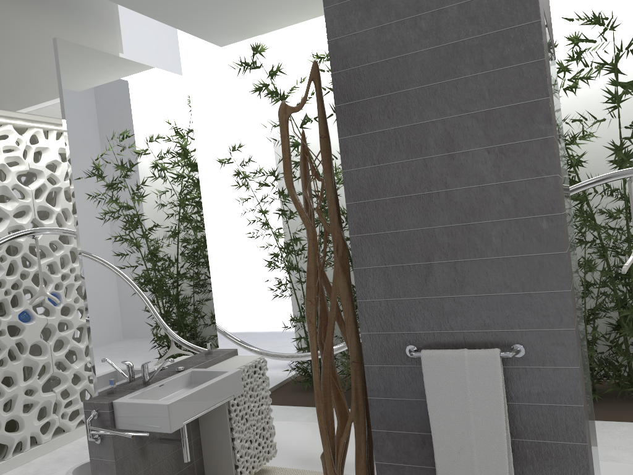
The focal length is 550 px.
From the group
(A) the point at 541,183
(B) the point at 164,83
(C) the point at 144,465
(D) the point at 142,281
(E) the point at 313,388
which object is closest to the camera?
(A) the point at 541,183

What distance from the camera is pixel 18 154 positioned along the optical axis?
519cm

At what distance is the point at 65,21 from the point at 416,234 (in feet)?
15.6

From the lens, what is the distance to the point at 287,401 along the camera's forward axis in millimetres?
6082

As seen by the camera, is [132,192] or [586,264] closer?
[132,192]

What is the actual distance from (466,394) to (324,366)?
0.70m

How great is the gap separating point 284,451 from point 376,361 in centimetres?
230

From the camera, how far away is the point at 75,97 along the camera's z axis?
10.1 ft

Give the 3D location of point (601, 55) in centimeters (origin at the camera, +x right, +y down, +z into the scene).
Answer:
(281, -179, 540)

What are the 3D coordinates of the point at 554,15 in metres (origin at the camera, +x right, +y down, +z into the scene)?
(2.41, -2.26, 5.57)

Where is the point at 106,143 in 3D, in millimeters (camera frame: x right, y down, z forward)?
(-1243, -558, 3246)

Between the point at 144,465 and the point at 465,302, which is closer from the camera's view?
the point at 465,302

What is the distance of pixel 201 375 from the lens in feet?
11.2

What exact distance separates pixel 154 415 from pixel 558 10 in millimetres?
5336

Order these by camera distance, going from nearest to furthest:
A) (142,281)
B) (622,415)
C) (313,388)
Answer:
1. (142,281)
2. (622,415)
3. (313,388)

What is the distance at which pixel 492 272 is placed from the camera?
1997mm

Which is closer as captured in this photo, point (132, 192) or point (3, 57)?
point (132, 192)

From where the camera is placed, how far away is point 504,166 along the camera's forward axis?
1.96 metres

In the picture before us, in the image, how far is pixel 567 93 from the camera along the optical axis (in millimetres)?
5556

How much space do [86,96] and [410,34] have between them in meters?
1.99

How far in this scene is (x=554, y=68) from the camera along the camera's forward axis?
8.82ft

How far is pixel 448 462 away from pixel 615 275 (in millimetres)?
3893

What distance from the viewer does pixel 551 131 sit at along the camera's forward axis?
188 cm
